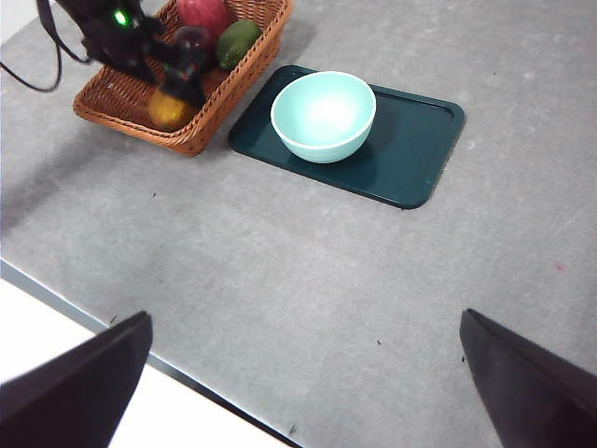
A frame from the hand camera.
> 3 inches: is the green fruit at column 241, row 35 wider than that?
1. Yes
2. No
2
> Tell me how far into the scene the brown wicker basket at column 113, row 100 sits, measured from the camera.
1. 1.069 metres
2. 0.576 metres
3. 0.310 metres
2
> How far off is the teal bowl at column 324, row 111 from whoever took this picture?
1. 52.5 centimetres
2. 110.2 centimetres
1
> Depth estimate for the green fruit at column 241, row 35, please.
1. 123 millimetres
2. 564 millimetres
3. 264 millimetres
2
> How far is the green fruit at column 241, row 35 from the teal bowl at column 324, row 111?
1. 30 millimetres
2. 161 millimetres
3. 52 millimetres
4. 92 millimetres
2
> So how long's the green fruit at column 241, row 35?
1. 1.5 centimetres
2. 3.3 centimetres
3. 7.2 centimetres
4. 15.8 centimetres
3
